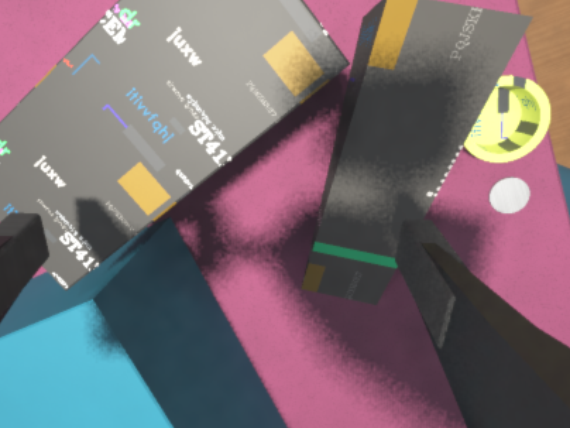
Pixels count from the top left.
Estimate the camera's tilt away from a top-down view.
21°
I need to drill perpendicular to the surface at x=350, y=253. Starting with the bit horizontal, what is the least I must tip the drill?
65°
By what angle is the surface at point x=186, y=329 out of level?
90°
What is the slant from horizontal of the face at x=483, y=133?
0°
